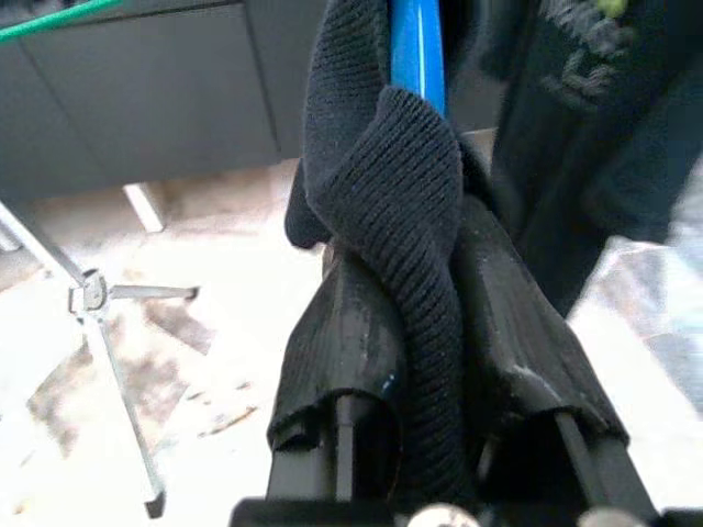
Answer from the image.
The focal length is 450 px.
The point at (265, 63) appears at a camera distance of 0.818 metres.
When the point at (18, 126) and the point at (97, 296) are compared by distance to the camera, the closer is the point at (97, 296).
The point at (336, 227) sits 0.063 metres from the camera.
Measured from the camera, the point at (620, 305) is 0.915 metres away.
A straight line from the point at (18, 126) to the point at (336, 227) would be 1.042 metres long.
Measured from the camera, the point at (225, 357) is 0.931 metres away.
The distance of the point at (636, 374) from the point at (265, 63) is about 0.908 metres.
